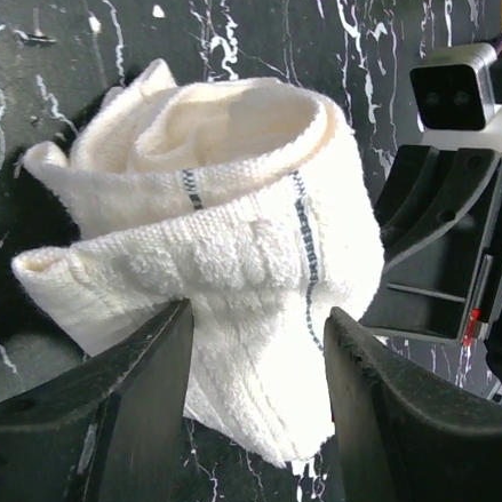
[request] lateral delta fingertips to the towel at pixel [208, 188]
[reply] 11 mm left
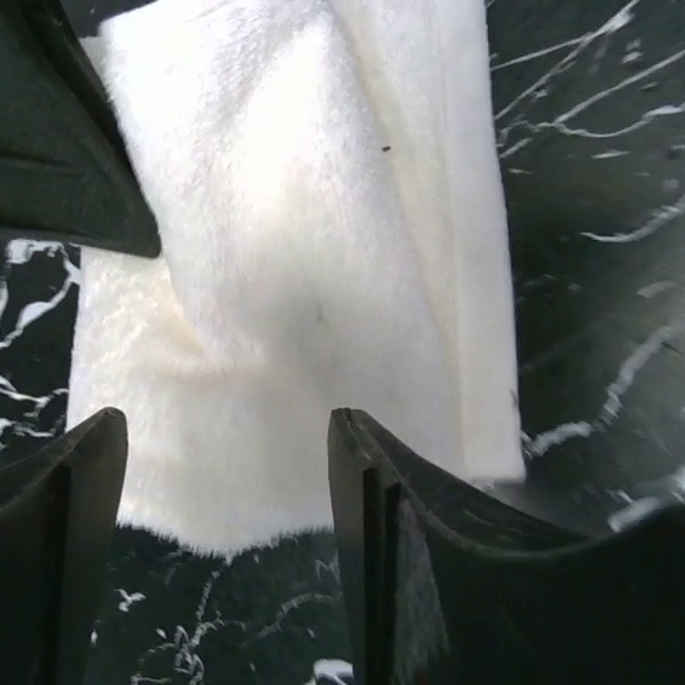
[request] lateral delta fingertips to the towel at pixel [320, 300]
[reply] 27 mm right
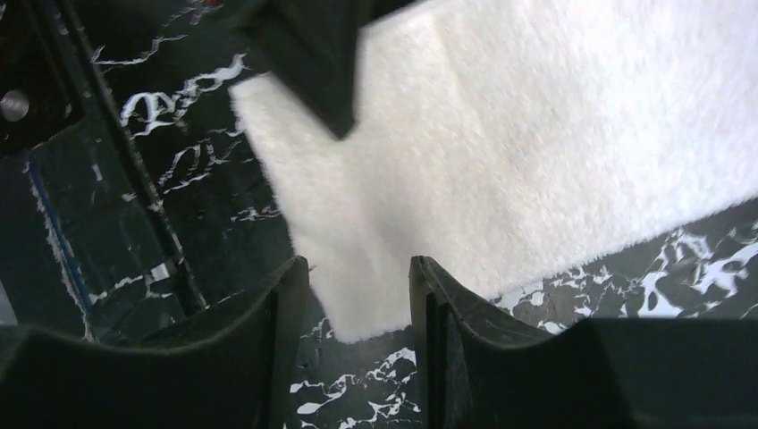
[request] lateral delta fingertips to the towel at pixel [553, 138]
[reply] 98 mm right
